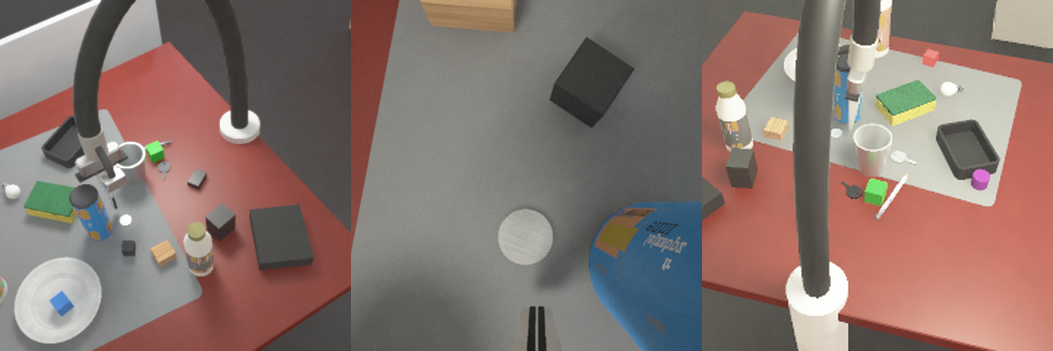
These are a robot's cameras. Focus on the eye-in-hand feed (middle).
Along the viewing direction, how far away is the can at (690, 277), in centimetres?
6.2
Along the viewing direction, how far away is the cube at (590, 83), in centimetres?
12.6
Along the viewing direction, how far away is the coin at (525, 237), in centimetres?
14.2
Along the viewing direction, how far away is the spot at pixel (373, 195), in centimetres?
14.4
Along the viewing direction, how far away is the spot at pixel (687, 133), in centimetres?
14.9
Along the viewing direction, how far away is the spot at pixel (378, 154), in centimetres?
14.5
